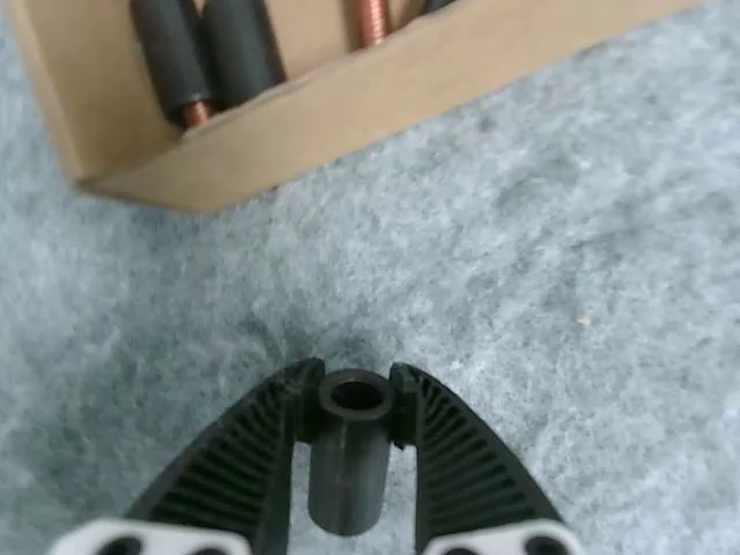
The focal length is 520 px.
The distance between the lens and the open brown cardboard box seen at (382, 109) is 0.128 m.
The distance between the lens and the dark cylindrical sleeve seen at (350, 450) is 0.113 m.
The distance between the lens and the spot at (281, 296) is 0.156 m.
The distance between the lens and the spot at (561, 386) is 0.138 m.
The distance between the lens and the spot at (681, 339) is 0.132 m.
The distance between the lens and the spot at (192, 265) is 0.163 m.
